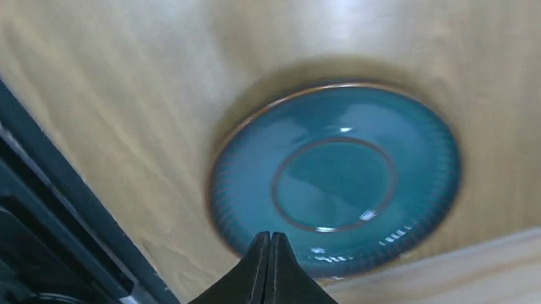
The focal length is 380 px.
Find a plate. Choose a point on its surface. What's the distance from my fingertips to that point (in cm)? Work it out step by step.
Where the fingertips would meet: at (271, 237), depth ≈ 14.9 cm
Plate: at (343, 166), depth ≈ 20.6 cm
Ahead = object depth - fingertip depth = 20.6 - 14.9 = 5.7 cm
Right of the fingertips ≈ 3.7 cm
Down from the fingertips ≈ -3.1 cm
Straight-line distance = √(ahead² + right² + down²) = √(5.7² + 3.7² + (-3.1)²) = 7.5 cm
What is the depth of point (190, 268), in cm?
26.2
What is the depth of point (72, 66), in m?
0.163
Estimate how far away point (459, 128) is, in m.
0.199
